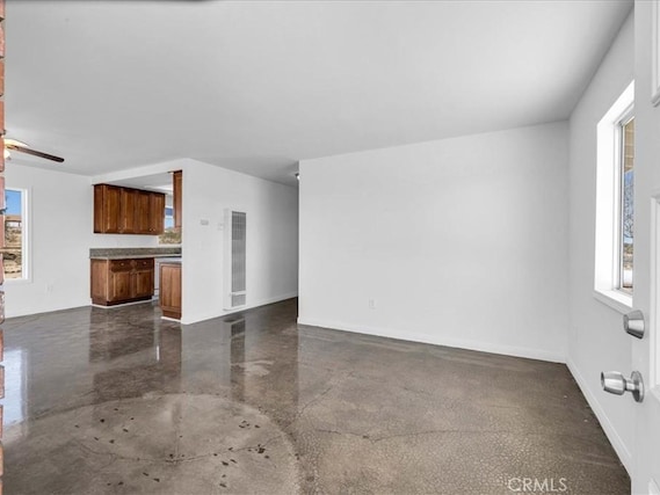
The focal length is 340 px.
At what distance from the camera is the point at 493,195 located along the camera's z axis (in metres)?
3.74

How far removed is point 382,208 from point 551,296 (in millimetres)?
2117

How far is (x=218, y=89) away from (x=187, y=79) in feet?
0.81

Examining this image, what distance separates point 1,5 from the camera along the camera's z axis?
27.1 inches

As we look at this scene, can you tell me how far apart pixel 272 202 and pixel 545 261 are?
474 centimetres

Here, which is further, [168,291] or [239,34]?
[168,291]

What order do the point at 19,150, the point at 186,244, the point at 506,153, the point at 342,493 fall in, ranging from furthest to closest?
the point at 186,244 > the point at 506,153 > the point at 19,150 > the point at 342,493

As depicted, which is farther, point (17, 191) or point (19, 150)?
point (17, 191)

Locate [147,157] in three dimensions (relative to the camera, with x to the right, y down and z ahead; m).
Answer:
(-2.62, -1.30, 4.89)

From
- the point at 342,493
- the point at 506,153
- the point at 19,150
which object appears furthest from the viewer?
the point at 506,153

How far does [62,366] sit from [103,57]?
2845 millimetres

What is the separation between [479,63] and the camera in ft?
7.65

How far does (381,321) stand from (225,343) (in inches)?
77.1

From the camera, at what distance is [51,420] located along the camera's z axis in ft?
7.61

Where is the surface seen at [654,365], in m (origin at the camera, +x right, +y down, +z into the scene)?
(0.63, 0.23, 0.65)

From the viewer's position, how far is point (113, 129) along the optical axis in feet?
12.0

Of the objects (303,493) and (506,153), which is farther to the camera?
(506,153)

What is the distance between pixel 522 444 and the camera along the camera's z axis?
2.06 metres

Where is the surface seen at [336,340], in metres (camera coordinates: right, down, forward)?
(0.09, 1.16, 4.23)

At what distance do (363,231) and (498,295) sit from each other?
1.79 meters

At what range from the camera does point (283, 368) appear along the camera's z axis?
10.8ft

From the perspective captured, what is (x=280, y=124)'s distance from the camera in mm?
3534

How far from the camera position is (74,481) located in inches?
68.6
